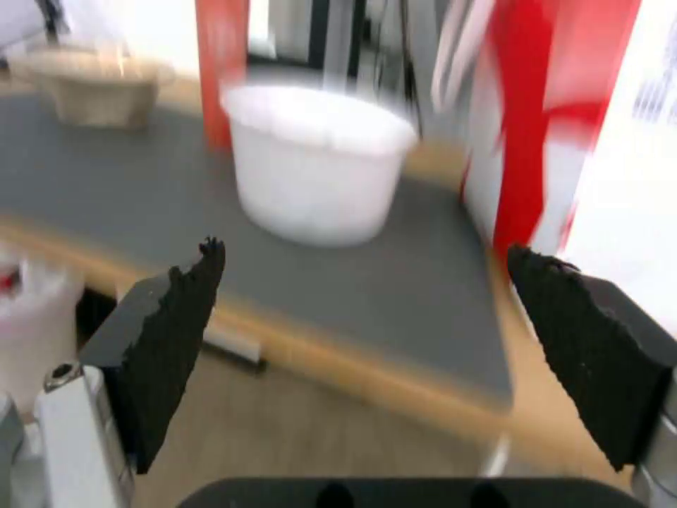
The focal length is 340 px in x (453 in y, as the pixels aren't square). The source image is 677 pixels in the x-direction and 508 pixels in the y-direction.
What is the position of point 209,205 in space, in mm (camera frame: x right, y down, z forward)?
(-153, -41, 401)

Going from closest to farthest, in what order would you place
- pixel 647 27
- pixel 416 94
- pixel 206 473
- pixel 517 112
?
1. pixel 647 27
2. pixel 517 112
3. pixel 206 473
4. pixel 416 94

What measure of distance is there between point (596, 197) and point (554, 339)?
0.778 feet

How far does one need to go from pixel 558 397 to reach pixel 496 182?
166mm

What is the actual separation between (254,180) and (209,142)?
230mm

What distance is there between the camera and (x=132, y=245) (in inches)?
12.58

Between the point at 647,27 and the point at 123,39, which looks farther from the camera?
the point at 123,39

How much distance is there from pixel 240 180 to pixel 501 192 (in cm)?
28.3

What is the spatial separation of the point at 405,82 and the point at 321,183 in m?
2.63

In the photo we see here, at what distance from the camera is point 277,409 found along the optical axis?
1166mm

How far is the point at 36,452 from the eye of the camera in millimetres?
61

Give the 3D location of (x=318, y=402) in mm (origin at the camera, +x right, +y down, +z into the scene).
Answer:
(-73, 399, 1212)

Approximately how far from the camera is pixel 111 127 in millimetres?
543

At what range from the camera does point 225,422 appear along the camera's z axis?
43.24 inches

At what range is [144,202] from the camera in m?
0.38

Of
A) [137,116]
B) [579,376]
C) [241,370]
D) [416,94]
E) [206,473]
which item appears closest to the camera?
[579,376]

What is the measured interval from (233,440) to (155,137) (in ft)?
2.53

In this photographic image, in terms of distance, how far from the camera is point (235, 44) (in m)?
0.49

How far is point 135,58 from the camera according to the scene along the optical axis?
1.944 feet

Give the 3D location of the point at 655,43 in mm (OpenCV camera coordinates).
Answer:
(231, -114, 248)

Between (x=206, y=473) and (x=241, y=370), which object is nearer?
(x=206, y=473)

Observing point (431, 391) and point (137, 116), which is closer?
point (431, 391)

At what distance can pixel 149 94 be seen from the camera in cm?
53.5
